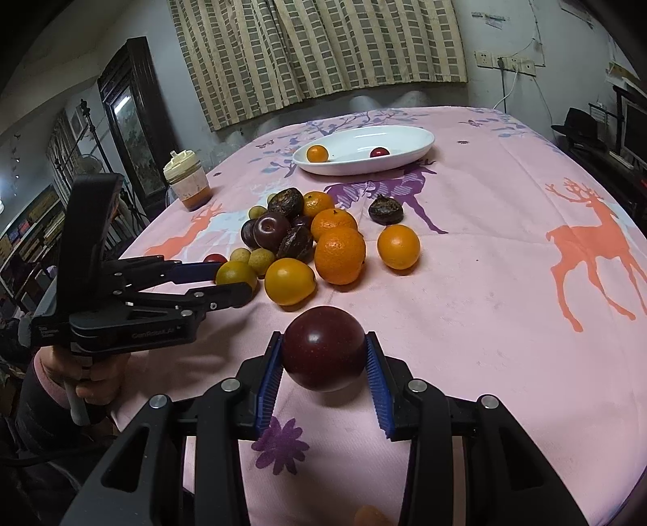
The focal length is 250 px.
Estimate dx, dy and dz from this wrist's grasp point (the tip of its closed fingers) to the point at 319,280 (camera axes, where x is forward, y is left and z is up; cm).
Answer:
(8.2, 0.6, 3.2)

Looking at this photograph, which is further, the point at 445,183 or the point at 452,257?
the point at 445,183

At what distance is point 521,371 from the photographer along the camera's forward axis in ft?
0.346

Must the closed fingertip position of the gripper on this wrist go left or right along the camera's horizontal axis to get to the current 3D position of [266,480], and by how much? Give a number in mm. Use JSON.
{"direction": "left", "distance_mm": 31}

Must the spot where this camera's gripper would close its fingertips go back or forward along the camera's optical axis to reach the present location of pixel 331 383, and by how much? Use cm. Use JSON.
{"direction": "back", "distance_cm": 2.5}

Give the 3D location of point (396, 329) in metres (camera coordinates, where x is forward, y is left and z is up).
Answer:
(0.157, -0.047, -0.035)

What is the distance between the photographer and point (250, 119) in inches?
47.38

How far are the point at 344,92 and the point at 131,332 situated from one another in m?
1.311

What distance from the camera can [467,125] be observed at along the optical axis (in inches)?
18.06

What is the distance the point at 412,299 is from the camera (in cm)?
17.1

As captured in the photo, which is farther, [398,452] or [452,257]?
[452,257]

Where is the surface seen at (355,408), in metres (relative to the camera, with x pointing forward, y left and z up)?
(0.122, -0.016, -0.072)

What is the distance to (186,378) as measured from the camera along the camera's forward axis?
164 millimetres

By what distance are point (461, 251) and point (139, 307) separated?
245mm

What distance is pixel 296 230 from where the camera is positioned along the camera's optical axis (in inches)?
8.61

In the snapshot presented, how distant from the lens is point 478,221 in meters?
0.211

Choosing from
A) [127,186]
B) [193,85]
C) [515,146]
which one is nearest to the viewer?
[515,146]

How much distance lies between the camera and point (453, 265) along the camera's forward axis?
0.183 metres

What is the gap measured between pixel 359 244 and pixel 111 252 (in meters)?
3.549

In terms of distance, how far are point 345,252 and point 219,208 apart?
32.9 cm

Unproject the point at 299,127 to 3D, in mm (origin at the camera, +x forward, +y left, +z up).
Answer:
(751, 89, 512)

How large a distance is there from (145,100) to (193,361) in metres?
1.776

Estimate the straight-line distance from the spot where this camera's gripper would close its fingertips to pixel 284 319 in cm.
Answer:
7.0

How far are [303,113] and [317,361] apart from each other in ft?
4.459

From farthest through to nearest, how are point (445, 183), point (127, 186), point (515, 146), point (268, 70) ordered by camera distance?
point (127, 186) > point (268, 70) > point (515, 146) > point (445, 183)

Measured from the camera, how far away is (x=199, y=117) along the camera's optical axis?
1228 millimetres
